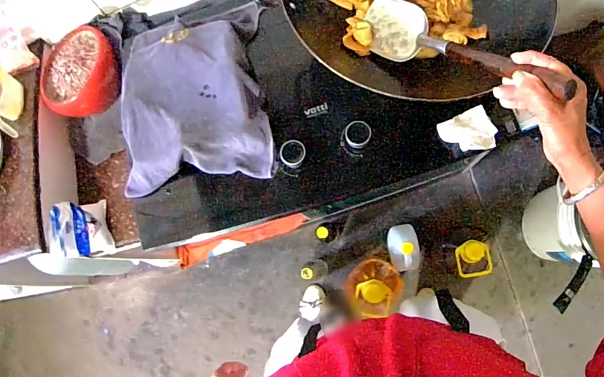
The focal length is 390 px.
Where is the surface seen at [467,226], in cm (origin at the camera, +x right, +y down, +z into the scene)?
(54.6, 14.1, 122.9)

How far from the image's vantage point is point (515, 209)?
1.20 metres

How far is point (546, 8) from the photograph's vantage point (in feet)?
1.54

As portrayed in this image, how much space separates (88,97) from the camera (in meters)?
0.73

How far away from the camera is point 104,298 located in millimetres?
1383

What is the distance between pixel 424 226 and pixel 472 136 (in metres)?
0.72

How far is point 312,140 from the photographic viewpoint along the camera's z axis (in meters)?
0.89

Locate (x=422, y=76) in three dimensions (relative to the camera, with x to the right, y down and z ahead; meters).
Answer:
(0.188, -0.175, 0.572)

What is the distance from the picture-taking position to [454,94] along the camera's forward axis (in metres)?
0.59

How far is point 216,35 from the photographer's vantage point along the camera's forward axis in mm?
631

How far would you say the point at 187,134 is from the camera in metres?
0.61

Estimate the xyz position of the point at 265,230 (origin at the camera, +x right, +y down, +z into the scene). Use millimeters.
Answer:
(-115, 130, 1205)

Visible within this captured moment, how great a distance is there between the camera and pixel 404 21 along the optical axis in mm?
513
